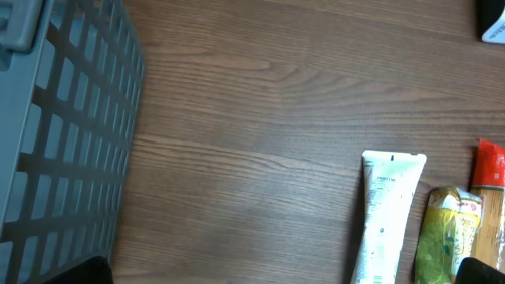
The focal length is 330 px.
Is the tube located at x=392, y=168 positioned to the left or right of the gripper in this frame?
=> right
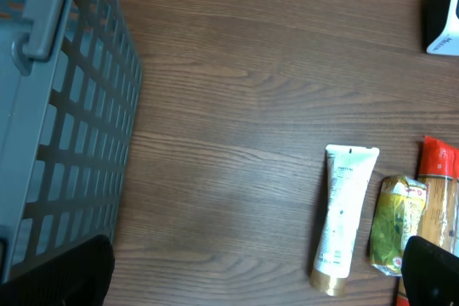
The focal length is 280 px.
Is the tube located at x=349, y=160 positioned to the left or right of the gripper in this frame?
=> right
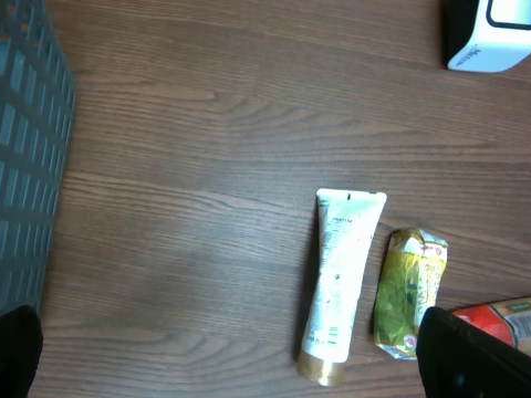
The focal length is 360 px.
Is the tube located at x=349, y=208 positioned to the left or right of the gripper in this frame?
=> right
